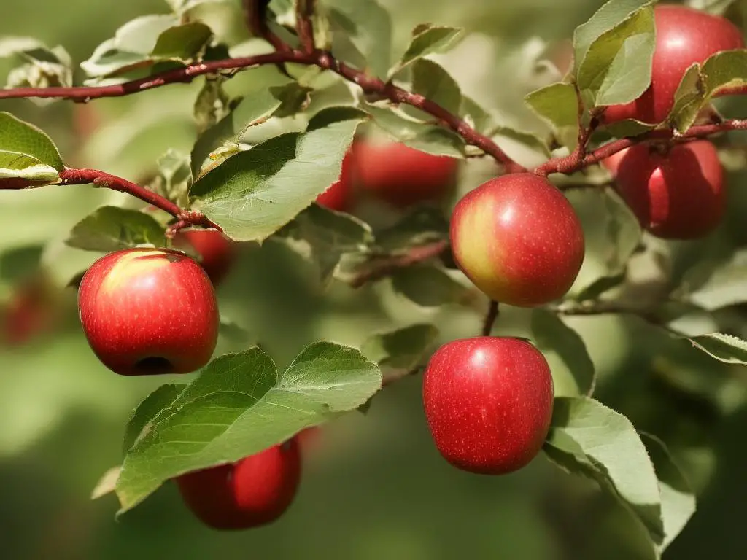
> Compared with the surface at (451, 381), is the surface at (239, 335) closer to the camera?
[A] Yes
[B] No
[B] No
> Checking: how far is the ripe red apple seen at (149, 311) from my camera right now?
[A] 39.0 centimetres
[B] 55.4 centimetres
[B] 55.4 centimetres
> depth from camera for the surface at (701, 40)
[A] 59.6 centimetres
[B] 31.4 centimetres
[A] 59.6 centimetres
